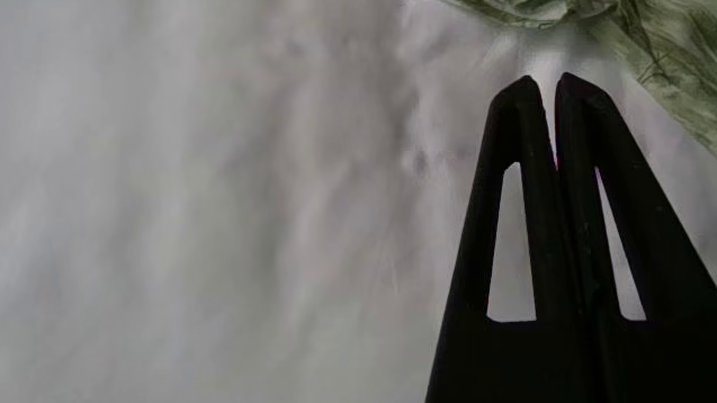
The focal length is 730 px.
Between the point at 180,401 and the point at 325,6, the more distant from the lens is the point at 325,6.
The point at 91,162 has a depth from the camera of 36.2 cm.
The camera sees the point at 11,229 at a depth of 35.1 cm.
